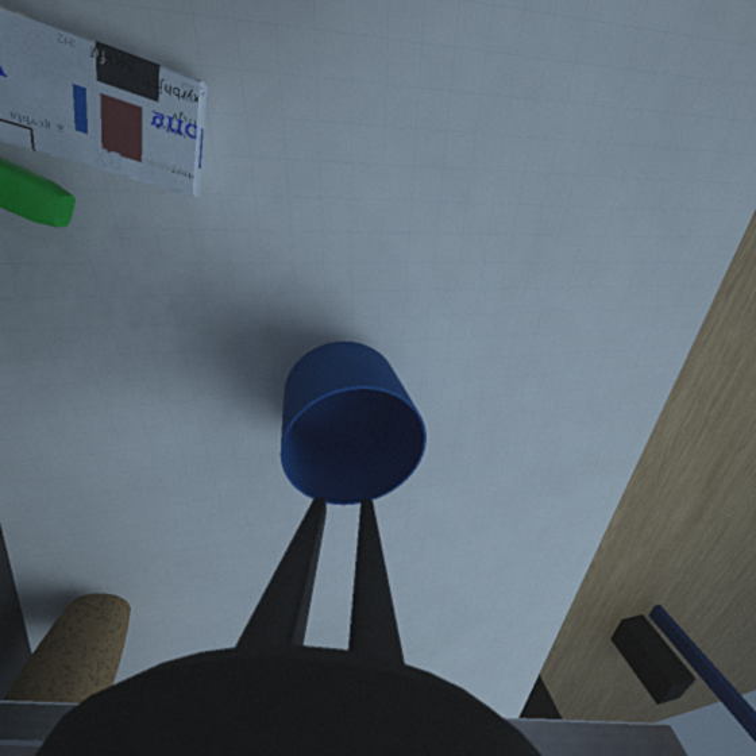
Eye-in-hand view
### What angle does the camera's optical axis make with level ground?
roughly 60 degrees

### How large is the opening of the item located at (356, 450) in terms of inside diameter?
roughly 59 mm

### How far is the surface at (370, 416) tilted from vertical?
roughly 90 degrees

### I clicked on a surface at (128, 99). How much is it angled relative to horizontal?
roughly 0 degrees

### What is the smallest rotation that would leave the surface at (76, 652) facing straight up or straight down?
roughly 86 degrees

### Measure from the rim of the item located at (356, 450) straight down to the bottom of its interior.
roughly 46 mm

